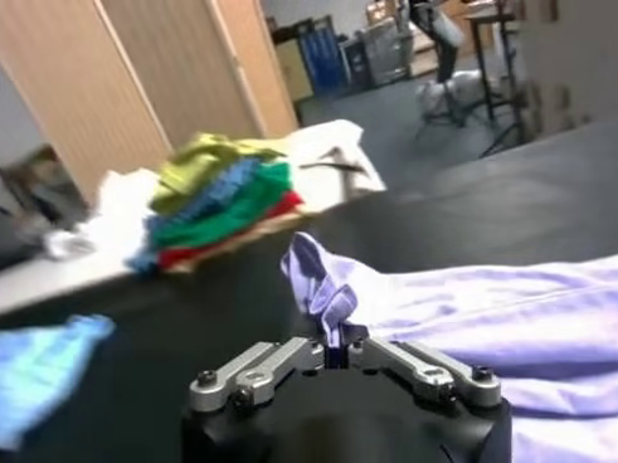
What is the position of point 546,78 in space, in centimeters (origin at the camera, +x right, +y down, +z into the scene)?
(89.9, -57.7, 153.9)

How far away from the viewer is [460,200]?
1.514 ft

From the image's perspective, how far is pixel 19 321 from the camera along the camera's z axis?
651mm

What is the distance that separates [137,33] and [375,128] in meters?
2.622

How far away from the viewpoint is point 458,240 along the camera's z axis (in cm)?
39.5

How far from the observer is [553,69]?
147.5cm

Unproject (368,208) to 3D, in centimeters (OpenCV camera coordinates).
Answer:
(7.6, -3.0, 53.2)

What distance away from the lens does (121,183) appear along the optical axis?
0.944 m

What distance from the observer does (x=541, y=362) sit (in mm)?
259

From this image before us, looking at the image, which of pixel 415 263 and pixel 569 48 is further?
pixel 569 48

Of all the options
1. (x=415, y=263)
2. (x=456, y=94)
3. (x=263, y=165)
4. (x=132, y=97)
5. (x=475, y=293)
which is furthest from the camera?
(x=456, y=94)

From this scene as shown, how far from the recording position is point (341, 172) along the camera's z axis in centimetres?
72.5

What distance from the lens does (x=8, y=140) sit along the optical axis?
3.517 meters

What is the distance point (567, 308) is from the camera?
0.254 m

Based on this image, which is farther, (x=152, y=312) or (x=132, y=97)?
(x=132, y=97)

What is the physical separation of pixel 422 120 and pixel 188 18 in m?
2.461

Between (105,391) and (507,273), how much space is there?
1.244 ft

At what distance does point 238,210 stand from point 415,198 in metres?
0.245

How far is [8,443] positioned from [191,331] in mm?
182

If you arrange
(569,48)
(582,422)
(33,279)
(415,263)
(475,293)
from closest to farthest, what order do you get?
(582,422) < (475,293) < (415,263) < (33,279) < (569,48)

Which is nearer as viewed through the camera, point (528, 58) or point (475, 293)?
point (475, 293)

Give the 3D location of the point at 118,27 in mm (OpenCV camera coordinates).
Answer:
(-880, -946, 1919)

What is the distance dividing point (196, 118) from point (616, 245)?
201.4cm
